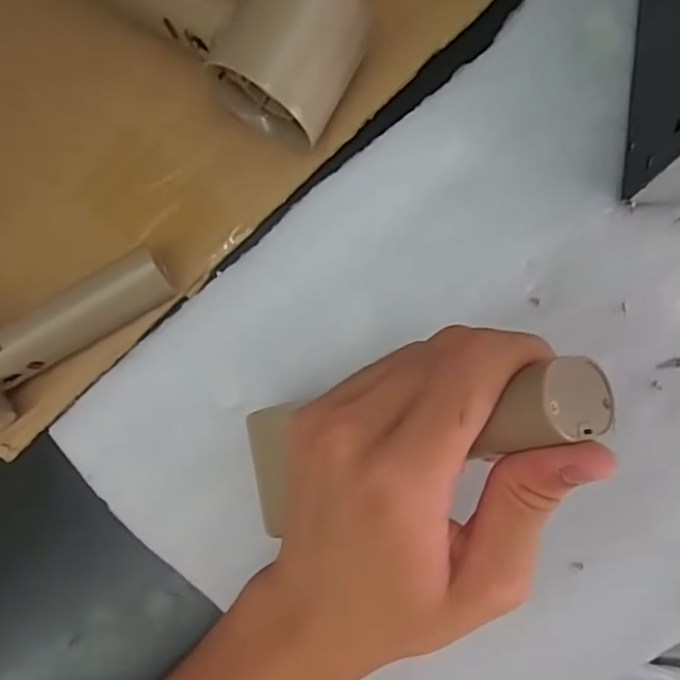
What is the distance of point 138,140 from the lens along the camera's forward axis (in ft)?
1.049

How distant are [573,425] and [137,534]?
0.226 m

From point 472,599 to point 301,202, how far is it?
0.211 metres

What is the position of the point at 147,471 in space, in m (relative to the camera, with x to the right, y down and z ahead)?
(-0.101, 0.070, 0.299)

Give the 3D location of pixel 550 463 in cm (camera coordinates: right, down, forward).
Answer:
(5.8, 3.5, 16.4)

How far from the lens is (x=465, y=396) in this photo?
0.163 meters

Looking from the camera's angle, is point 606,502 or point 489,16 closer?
point 606,502

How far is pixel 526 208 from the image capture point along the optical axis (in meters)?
0.303

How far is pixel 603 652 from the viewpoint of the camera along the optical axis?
268mm

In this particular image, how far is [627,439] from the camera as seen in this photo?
0.288 m

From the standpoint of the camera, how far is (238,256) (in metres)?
0.313

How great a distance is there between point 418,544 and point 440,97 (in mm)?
225

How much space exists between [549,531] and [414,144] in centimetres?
19.7

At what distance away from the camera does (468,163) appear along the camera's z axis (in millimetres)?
305

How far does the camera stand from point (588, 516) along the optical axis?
0.918ft

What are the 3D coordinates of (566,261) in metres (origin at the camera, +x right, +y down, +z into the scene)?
(0.105, -0.033, 0.297)

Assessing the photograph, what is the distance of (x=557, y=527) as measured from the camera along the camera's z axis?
0.283m

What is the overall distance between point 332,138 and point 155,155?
0.296 ft

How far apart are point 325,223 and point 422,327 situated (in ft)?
0.228
